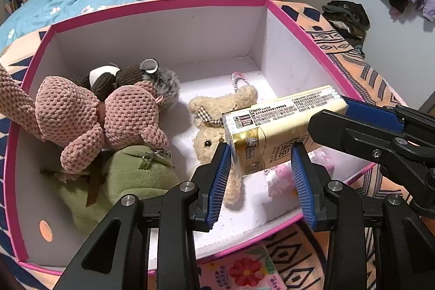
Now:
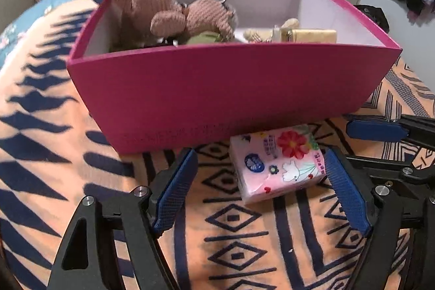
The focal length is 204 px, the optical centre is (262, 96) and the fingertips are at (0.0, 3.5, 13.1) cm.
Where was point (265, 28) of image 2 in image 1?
[222, 78]
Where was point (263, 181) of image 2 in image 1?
out of view
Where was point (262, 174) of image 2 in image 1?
out of view
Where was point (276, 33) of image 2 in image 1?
[229, 137]
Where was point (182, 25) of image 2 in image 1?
[97, 148]
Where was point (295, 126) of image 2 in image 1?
[250, 250]
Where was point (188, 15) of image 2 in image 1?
[106, 122]
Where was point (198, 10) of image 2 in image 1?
[116, 112]
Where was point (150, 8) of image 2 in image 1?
[57, 134]
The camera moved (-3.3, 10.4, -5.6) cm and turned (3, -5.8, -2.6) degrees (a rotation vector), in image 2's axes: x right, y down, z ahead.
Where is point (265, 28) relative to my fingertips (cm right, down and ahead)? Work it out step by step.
In image 1: (222, 78)
Lens distortion: small
Without the rotation = (222, 78) rotated by (-3, 5.8, 2.6) degrees = (244, 88)
Parallax in y = 88 - 28 = 60 px
Pixels from centre = 88 - 96 = -8 px
Depth = (focal length * move down - pixels from centre * move ahead) / parallax = (204 * 10.4 - (-8) * (-5.6)) / 60 = (2121.6 - 44.8) / 60 = 2076.8 / 60 = 34.6 cm
Right of the camera ≈ 0.6 cm
Down from the camera ≈ -12.2 cm
From the fingertips = (right, down, depth) - fingertips = (0.6, -12.2, 34.6) - (0.0, 3.5, 13.1) = (0.6, -15.7, 21.5) cm
Between the fingers? no
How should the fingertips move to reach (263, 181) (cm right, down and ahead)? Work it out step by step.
In image 1: out of view, so can't triangulate
Estimated depth ≈ 13.8 cm
Right of the camera ≈ 0.0 cm
Down from the camera ≈ 6.1 cm
From the fingertips = (right, down, depth) - fingertips = (0.0, 6.1, 13.8) - (0.0, 3.5, 13.1) = (0.0, 2.6, 0.7) cm
Between the fingers? no
